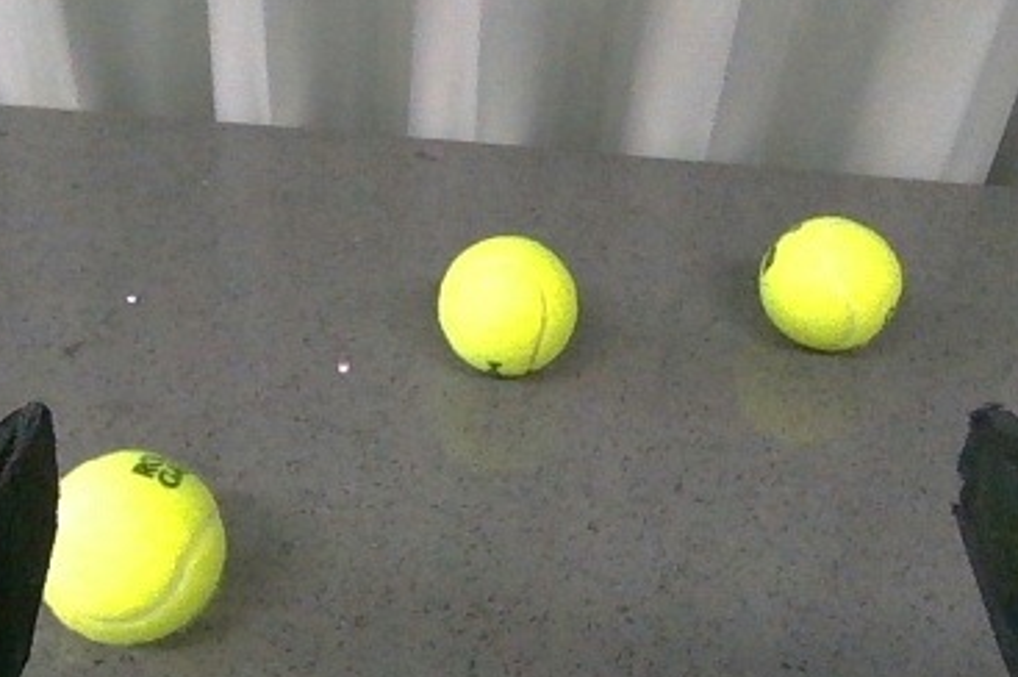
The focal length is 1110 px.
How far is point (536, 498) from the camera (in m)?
0.476
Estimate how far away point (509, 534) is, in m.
0.458
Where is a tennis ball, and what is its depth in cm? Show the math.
Position in the image: (137, 559)
Edge pixels: (123, 646), (153, 454)
Apparent span = √((153 − 123)² + (646 − 454)²) = 194 px
Actual span ≈ 6.6 cm
Distance from the camera = focal length × actual span ÷ apparent span = 1110 × 6.6 ÷ 194 = 37.8 cm
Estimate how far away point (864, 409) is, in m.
0.539
